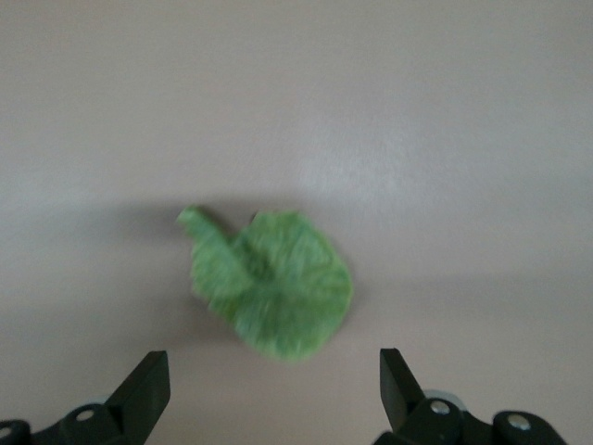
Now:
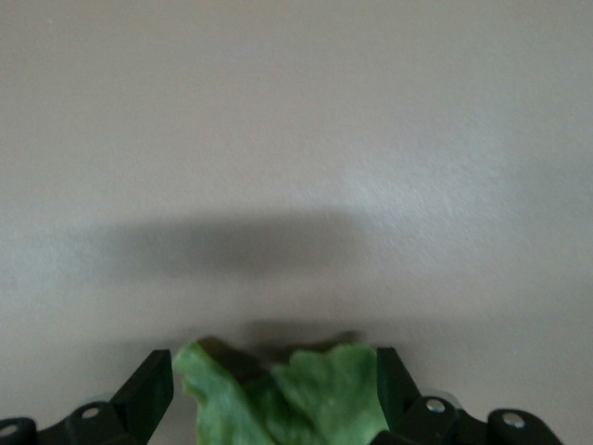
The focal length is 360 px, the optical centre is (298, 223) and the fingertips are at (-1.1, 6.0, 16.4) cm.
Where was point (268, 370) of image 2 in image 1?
[240, 228]
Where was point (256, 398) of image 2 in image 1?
[232, 242]
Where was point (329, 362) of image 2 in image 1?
[278, 216]
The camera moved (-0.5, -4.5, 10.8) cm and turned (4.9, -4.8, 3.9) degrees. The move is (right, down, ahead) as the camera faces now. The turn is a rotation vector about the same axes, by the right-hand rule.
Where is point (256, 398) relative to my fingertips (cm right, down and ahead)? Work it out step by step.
In image 1: (232, 242)
Lens distortion: small
With the camera's turn undone = (232, 242) rotated by (-4.9, 4.8, -3.9) degrees = (265, 276)
Parallax in y = 276 − 398 = -122 px
Pixels from centre = 276 − 223 = 53 px
Depth = (focal length × move down − pixels from centre × move ahead) / parallax = (360 × (-4.5) − 53 × 10.8) / (-122) = (-1620 − 572.4) / (-122) = -2192.4 / (-122) = 18.0 cm
Right of the camera = (x − centre x) × depth / focal length = (256 − 298) × 18.0 / 360 = -2.1 cm
Down from the camera = (y − centre y) × depth / focal length = (398 − 223) × 18.0 / 360 = 8.8 cm
From the fingertips = (right, down, depth) − fingertips = (-2.1, 8.8, 18.0) − (-1.1, 6.0, 16.4) = (-1.0, 2.8, 1.6) cm
Between the fingers? no
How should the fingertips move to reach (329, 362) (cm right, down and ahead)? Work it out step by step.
In image 1: (278, 216)
Lens distortion: small
With the camera's turn undone = (278, 216) rotated by (-4.9, 4.8, -3.9) degrees = (309, 247)
Parallax in y = 247 − 362 = -115 px
Pixels from centre = 247 − 223 = 24 px
Depth = (focal length × move down − pixels from centre × move ahead) / parallax = (360 × (-4.5) − 24 × 10.8) / (-115) = (-1620 − 259.2) / (-115) = -1879.2 / (-115) = 16.3 cm
Right of the camera = (x − centre x) × depth / focal length = (329 − 298) × 16.3 / 360 = 1.4 cm
Down from the camera = (y − centre y) × depth / focal length = (362 − 223) × 16.3 / 360 = 6.3 cm
From the fingertips = (right, down, depth) − fingertips = (1.4, 6.3, 16.3) − (-1.1, 6.0, 16.4) = (2.5, 0.3, -0.1) cm
Between the fingers? maybe
